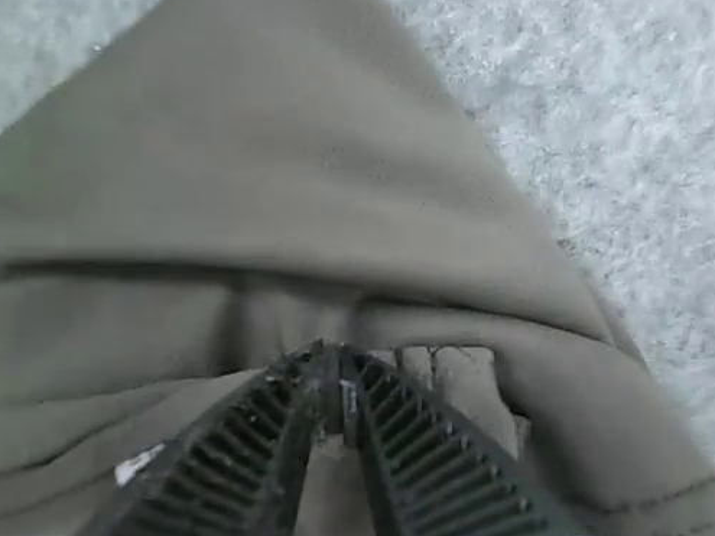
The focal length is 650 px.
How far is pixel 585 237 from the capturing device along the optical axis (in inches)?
6.42

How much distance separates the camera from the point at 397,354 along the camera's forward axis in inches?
5.78

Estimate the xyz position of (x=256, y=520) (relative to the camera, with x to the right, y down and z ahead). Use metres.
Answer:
(-0.014, 0.034, 0.090)

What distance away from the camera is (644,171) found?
0.160m

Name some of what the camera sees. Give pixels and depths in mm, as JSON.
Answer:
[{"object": "olive shirt", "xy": [288, 195], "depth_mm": 143}]

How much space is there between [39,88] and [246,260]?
5.9cm

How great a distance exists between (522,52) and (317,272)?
0.229 feet

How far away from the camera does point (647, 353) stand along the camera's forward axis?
0.172 m

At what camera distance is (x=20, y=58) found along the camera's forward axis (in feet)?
0.480

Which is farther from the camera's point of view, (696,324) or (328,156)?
(696,324)

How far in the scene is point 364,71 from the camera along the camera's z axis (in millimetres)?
143

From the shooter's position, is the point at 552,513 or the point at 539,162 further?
the point at 539,162

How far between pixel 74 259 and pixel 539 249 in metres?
0.101

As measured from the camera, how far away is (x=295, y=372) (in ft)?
0.414

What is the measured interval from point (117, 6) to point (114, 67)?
15 mm

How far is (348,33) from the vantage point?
0.141m

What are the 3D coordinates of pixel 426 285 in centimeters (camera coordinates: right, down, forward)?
(1.5, 0.4, 14.2)

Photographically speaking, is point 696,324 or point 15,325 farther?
point 696,324
